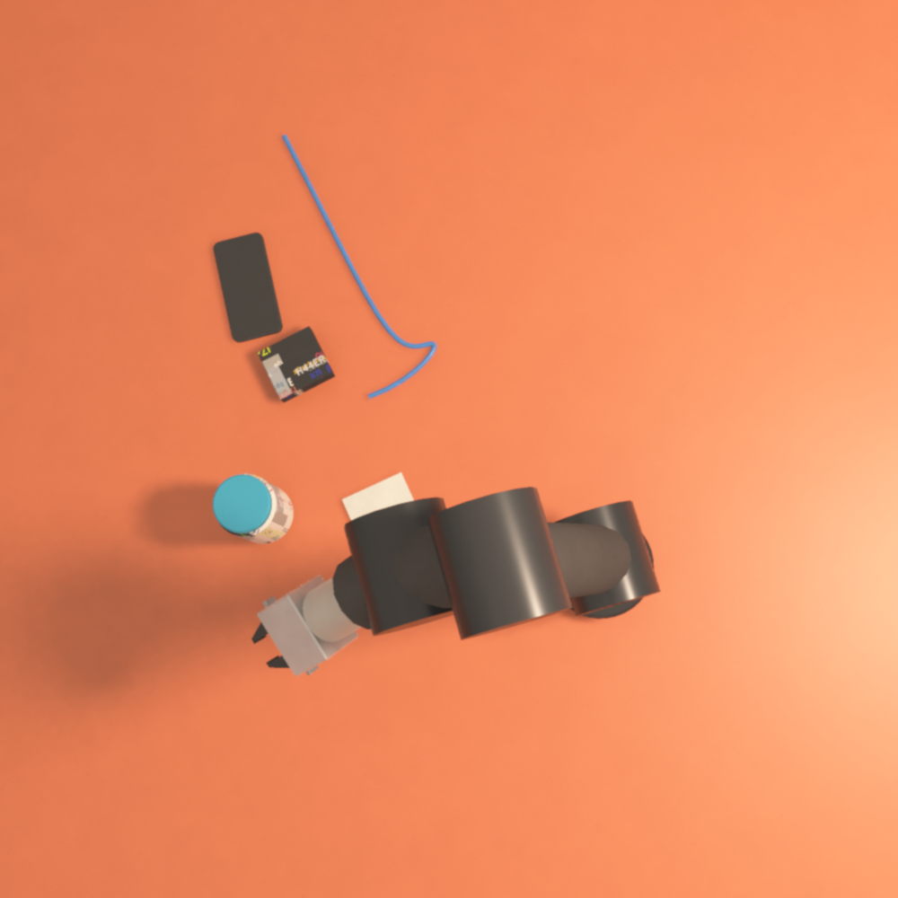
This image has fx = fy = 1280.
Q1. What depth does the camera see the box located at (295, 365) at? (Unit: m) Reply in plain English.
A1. Looks like 1.66 m.

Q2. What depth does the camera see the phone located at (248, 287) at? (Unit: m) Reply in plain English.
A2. Looks like 1.70 m.

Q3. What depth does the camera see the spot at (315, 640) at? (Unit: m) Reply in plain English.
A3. Looks like 1.28 m.

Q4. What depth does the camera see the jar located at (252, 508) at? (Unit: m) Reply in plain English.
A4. Looks like 1.53 m.

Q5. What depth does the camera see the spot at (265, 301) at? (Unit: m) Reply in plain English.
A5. Looks like 1.70 m.

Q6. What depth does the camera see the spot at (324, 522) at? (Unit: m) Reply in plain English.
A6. Looks like 1.65 m.

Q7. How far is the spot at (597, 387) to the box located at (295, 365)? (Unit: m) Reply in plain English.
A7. Best guess: 0.39 m.

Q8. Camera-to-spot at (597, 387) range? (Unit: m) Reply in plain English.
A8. It's about 1.65 m away.

